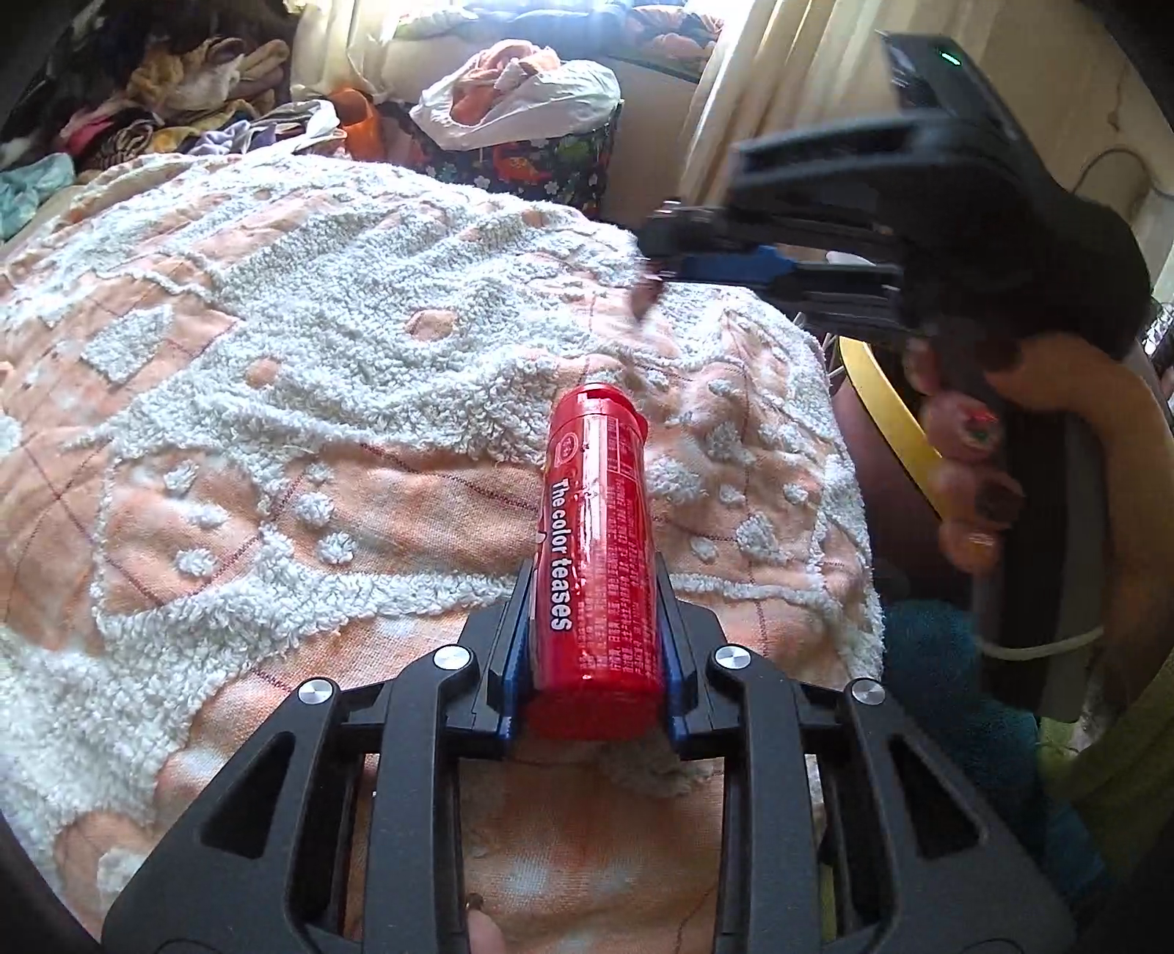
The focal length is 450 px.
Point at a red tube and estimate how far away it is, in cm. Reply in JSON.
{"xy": [593, 624], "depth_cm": 8.0}
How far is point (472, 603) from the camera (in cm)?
11.1
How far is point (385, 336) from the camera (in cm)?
15.7
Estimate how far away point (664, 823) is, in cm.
8.1
